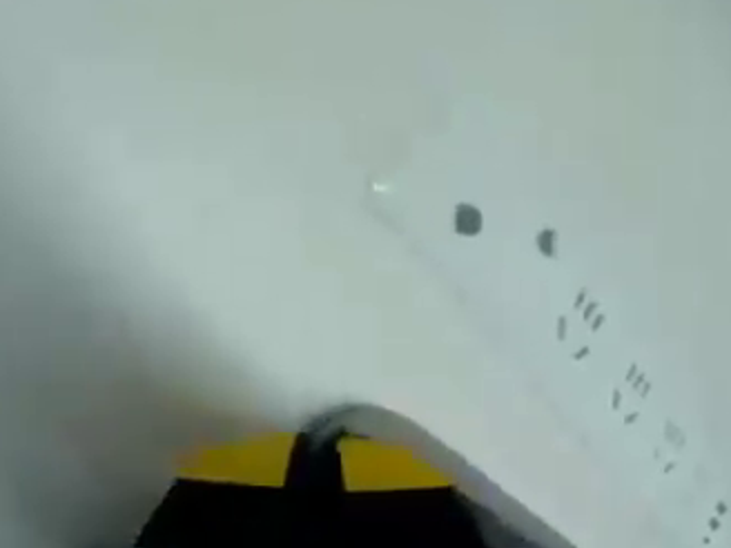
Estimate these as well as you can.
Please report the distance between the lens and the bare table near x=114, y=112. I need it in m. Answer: 0.123 m
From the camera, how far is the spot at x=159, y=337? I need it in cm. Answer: 11.9 cm
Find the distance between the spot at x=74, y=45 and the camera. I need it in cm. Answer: 12.1 cm
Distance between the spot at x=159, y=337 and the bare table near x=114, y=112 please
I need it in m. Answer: 0.070 m
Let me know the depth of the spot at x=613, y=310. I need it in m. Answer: 0.174 m
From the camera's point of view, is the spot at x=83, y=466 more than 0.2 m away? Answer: No
